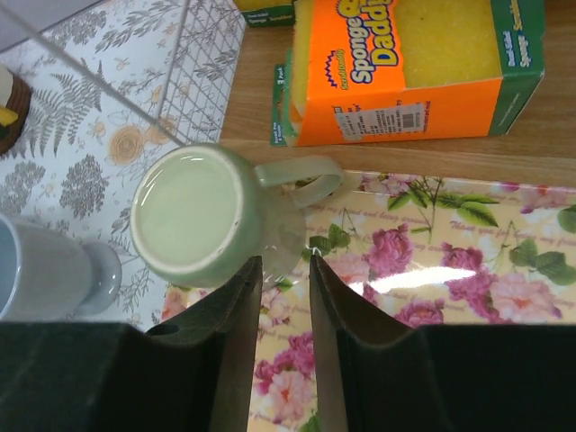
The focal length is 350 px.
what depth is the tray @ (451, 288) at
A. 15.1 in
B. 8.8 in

B

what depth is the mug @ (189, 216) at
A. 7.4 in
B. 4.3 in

A

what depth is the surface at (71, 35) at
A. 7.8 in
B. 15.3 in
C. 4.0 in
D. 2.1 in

B

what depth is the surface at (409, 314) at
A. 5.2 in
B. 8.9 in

B

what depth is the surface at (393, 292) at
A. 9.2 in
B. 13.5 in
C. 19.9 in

A

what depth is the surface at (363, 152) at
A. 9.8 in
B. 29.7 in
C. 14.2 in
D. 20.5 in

A

